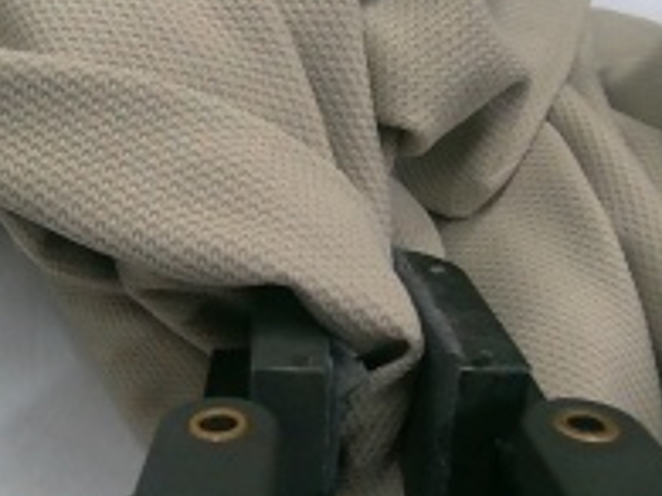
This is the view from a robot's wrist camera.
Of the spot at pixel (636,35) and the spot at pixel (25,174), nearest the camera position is the spot at pixel (25,174).
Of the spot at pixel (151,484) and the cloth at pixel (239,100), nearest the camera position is the spot at pixel (151,484).
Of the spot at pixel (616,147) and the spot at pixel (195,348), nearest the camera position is the spot at pixel (195,348).
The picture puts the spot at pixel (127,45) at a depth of 83 millimeters.
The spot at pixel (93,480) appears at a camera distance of 103 millimeters.
